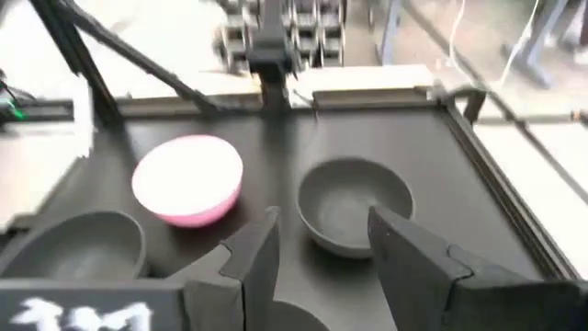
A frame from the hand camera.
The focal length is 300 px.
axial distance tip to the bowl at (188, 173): 35.3 centimeters
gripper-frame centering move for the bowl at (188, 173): 18.5 centimeters left and 12.4 centimeters down
